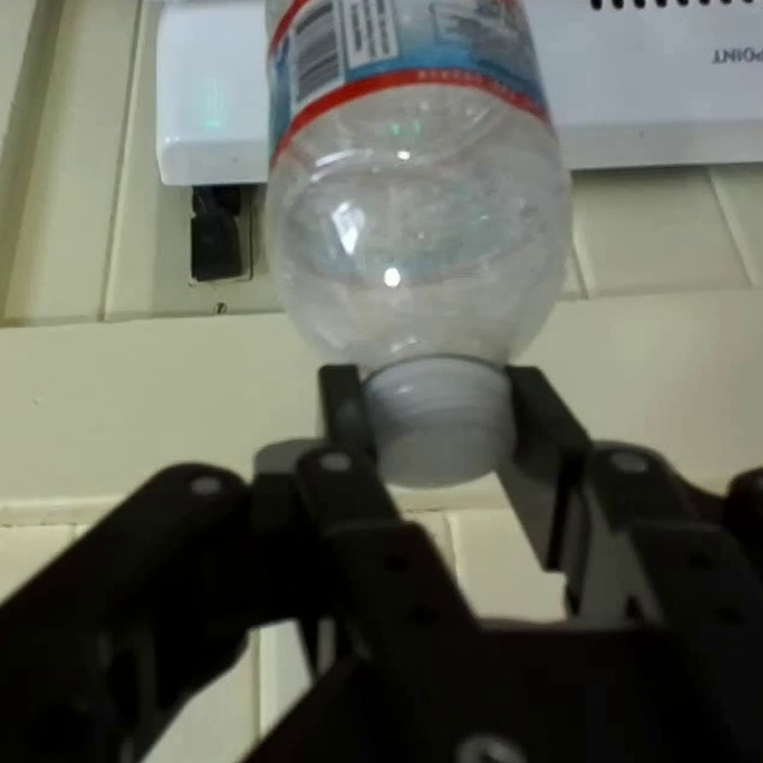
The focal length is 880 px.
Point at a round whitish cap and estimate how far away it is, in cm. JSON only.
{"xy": [437, 398], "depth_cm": 15.6}
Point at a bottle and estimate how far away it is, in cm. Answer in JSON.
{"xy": [417, 200], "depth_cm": 16.7}
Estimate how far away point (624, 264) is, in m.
0.456
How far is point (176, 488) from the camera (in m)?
0.118
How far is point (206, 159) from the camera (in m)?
0.455
